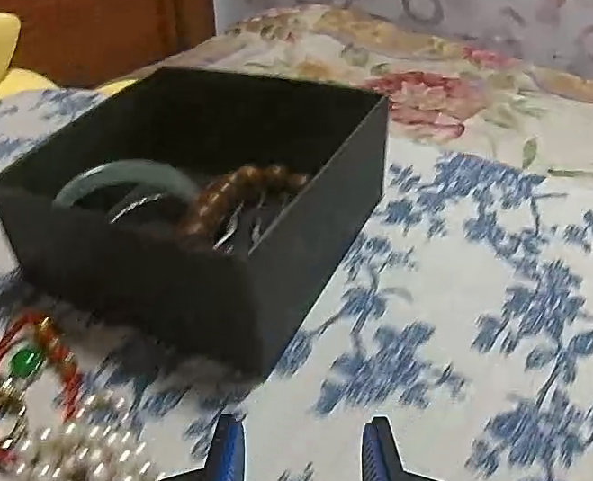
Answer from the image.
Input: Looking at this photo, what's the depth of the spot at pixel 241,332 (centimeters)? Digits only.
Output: 17.7
